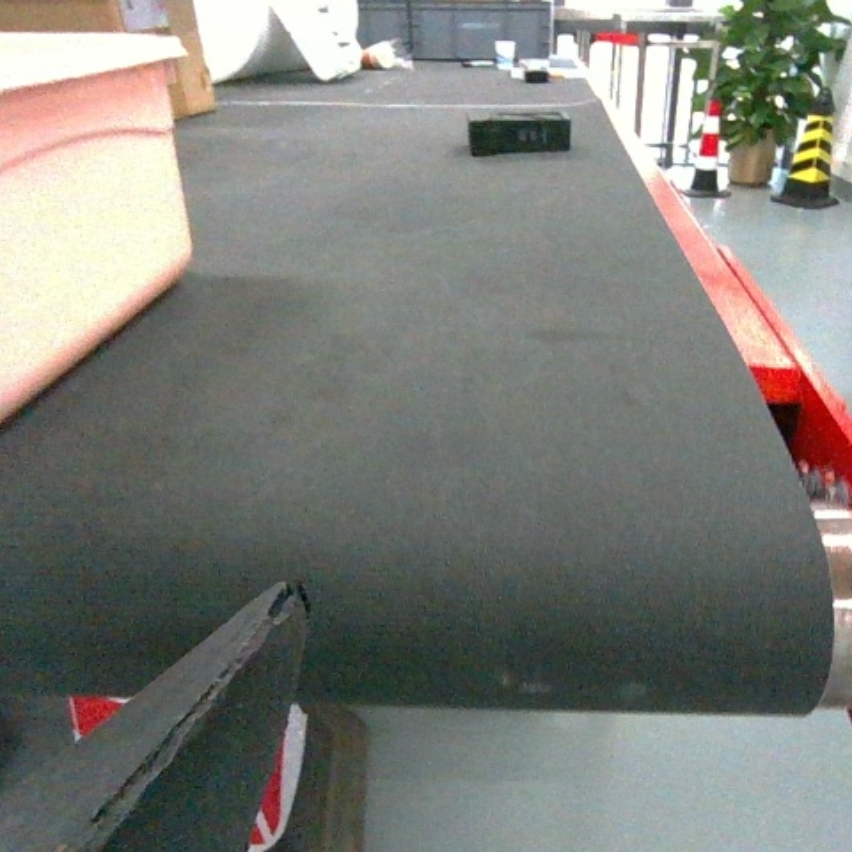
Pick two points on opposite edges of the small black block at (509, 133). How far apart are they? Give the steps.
Real span: about 14.1 cm
Opposite edges: (468, 136), (571, 130)
Span in pixels = sqrt((571 - 468)^2 + (136 - 130)^2) = 103 px
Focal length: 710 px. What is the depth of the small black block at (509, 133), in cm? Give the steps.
Distance from the camera = focal length * real span / span in pixels = 710 * 14.1 / 103 = 97.2 cm
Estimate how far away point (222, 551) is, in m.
0.274
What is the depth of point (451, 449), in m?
0.318
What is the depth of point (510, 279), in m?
0.513
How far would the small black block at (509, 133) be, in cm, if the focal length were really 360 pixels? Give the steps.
Distance from the camera = focal length * real span / span in pixels = 360 * 14.1 / 103 = 49.3 cm
